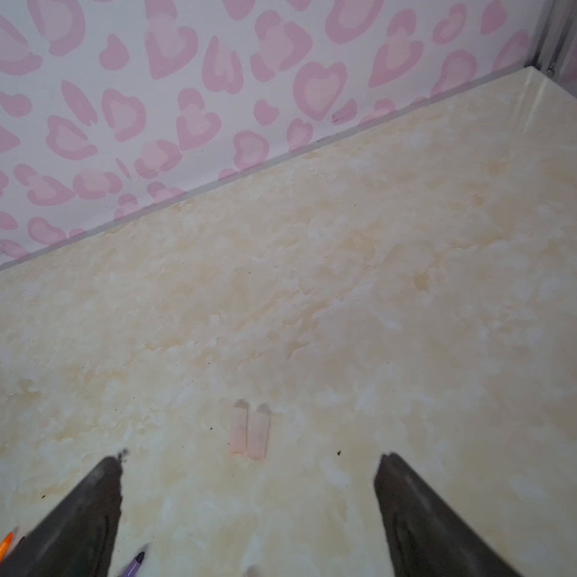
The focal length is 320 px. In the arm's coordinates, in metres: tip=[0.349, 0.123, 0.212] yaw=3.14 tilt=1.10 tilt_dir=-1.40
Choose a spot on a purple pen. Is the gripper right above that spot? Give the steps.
Purple pen: pixel (139, 559)
Spot straight below the gripper: (329, 506)
Error right in the picture ~ -0.161 m
Error up in the picture ~ -0.032 m
Picture right, in the arm's axes = (cos(yaw), sin(yaw)) = (cos(3.14), sin(3.14)) = (-1.000, 0.002)
Picture up, in the arm's axes = (-sin(yaw), cos(yaw)) = (-0.002, -1.000)
Move = error right * picture right + error up * picture up = -0.161 * (-1.000, 0.002) + (-0.032) * (-0.002, -1.000) = (0.161, 0.032) m
New position = tip + move = (0.349, 0.123) + (0.161, 0.032) = (0.510, 0.155) m
Distance to move = sqrt(0.161**2 + 0.032**2) = 0.164 m
Lined up (within 0.02 m)? 0.164 >= 0.02, so no
